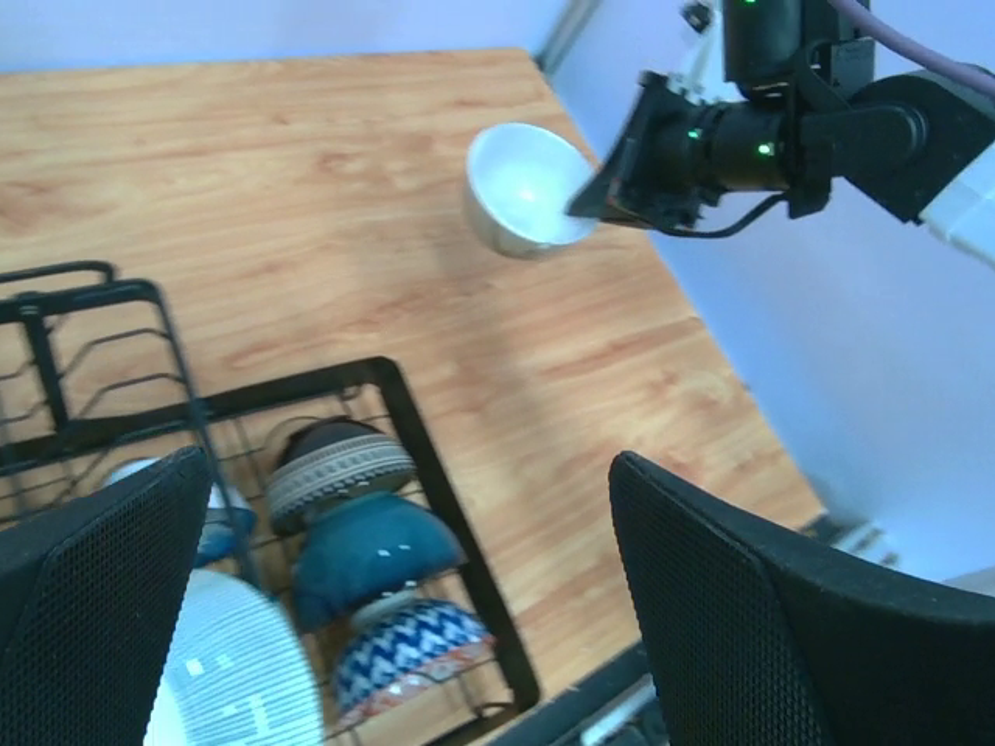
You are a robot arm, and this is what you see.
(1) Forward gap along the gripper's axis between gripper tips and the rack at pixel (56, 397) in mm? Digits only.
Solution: 146
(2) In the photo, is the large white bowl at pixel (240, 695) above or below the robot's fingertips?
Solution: below
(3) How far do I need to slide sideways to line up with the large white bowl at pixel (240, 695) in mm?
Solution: left 52
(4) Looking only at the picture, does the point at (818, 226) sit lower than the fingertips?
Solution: no
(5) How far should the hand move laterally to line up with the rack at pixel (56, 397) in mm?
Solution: left 199
